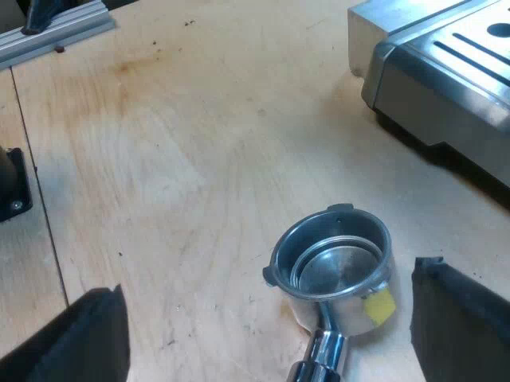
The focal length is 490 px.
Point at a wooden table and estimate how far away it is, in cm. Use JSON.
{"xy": [199, 159], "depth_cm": 36.0}
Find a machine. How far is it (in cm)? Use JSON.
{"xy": [438, 72], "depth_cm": 29.3}
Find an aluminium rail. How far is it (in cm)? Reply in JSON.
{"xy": [56, 32], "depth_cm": 51.4}
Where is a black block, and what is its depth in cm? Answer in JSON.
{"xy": [13, 182], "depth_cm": 36.0}
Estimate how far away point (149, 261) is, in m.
0.30
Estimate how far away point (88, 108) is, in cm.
43.1
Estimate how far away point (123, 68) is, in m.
0.47
